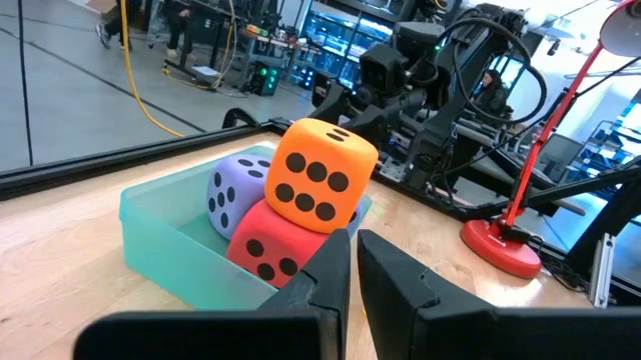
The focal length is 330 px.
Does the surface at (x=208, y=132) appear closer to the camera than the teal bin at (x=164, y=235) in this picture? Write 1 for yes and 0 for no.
0
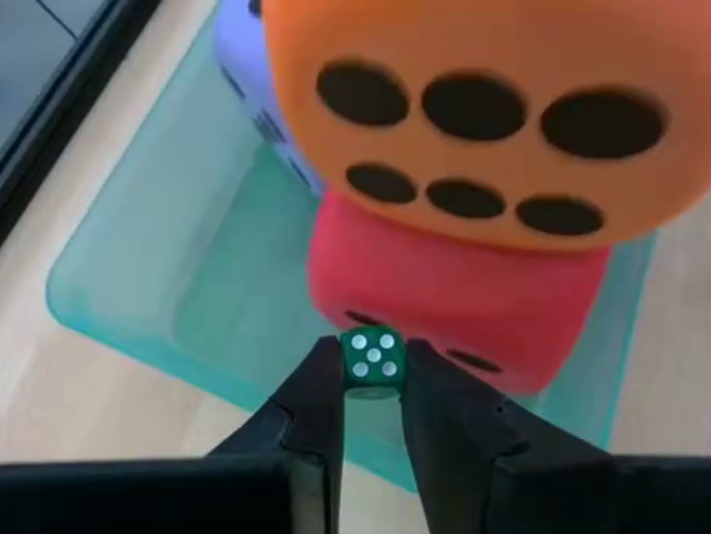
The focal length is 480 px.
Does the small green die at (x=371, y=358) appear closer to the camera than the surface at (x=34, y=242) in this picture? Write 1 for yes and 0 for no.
1
